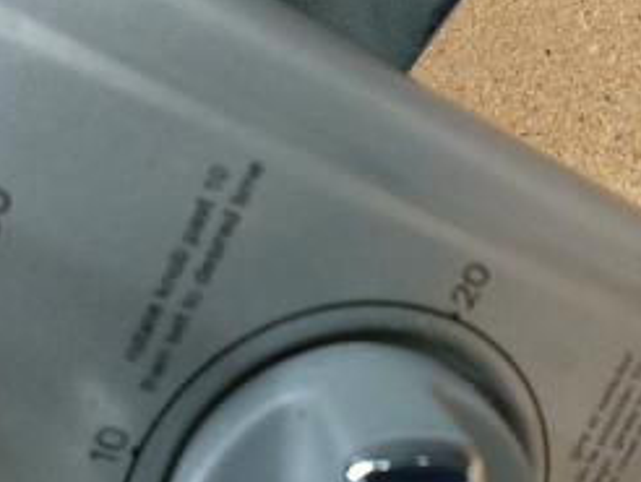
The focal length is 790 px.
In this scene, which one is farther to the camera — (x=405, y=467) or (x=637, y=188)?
(x=637, y=188)

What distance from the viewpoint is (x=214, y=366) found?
6.9 cm

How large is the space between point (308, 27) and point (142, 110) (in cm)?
1.5

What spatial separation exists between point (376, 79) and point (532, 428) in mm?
39

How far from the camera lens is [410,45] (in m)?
0.35

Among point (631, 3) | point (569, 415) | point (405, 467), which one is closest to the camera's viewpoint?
point (405, 467)

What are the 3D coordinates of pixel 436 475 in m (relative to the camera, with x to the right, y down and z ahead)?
(0.009, 0.018, 0.060)

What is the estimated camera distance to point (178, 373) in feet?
0.22

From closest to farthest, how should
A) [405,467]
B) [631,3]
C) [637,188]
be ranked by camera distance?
[405,467] < [637,188] < [631,3]

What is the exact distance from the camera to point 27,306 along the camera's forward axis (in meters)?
0.06

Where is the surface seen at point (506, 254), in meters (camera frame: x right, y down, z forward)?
(0.017, 0.001, 0.074)

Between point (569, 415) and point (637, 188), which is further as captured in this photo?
point (637, 188)

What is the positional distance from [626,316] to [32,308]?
0.06 metres

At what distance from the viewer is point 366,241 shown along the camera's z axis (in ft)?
0.23

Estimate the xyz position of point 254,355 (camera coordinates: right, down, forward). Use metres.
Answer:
(-0.006, 0.010, 0.070)

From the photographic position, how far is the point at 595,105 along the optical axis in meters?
0.24

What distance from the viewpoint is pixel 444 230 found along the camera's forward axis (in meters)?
0.07

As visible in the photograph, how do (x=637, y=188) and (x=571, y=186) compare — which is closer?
(x=571, y=186)

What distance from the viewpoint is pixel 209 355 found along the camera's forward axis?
0.224ft

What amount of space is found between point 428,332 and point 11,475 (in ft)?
0.12

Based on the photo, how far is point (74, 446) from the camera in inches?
2.63

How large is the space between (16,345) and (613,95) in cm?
20.8
